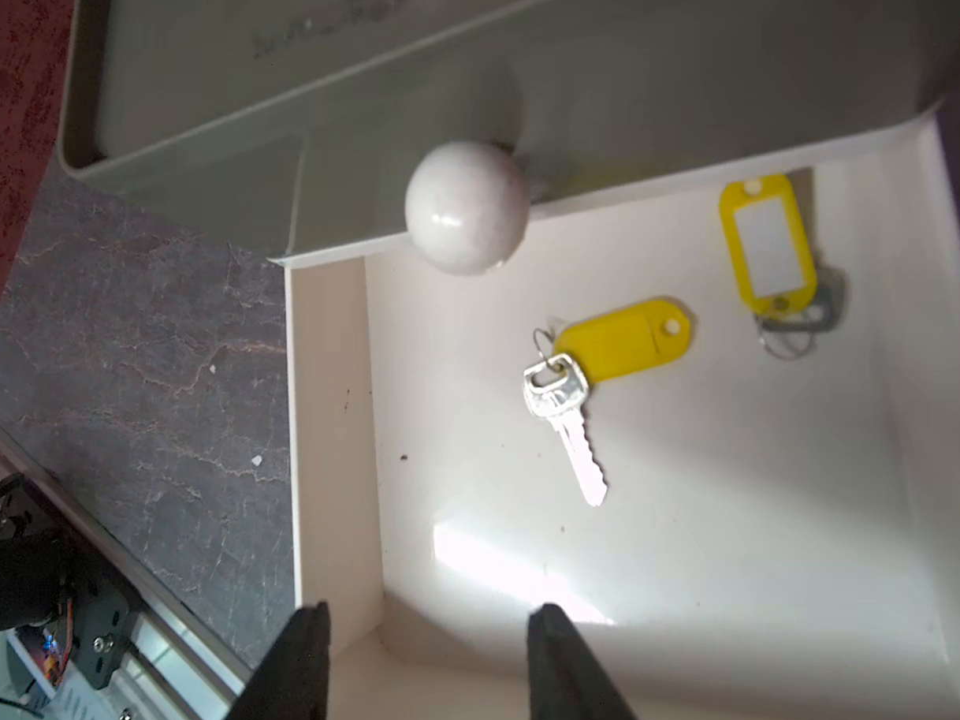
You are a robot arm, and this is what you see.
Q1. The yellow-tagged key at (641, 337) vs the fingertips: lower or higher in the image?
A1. higher

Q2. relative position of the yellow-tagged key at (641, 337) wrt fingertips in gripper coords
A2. right 0.080 m, up 0.000 m, forward 0.112 m

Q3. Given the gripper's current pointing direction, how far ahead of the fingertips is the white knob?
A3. 0.052 m

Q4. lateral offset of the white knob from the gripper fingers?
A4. right 0.009 m

